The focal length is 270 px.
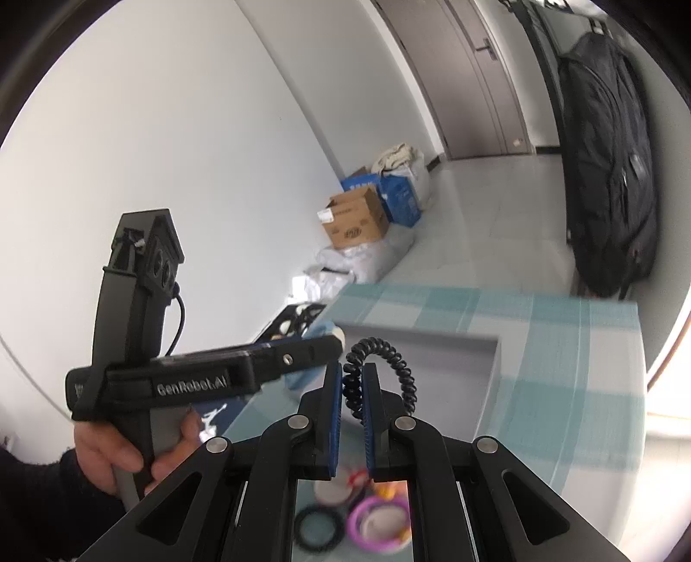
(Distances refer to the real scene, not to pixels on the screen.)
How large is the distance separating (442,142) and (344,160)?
133.0cm

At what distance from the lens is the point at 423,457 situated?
0.205 ft

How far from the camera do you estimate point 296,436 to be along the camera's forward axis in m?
0.072

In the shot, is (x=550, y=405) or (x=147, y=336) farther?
(x=550, y=405)

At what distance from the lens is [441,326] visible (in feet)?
1.004

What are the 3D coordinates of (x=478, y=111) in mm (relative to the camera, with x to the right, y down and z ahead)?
(1095, -1632, 1682)

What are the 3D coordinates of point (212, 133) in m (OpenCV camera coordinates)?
(-0.574, -0.684, 0.825)

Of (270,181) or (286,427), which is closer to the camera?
(286,427)

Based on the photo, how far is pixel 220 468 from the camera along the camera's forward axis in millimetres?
56

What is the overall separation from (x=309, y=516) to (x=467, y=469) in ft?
0.678

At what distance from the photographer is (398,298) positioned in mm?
377

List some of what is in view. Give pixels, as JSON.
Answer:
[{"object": "black spiral hair tie", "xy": [402, 368]}]

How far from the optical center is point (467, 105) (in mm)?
1697

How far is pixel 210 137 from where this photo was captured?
82.5 cm

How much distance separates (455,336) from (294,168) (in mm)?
1202

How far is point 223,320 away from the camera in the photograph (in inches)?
40.10

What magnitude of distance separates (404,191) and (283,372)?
1.408 m
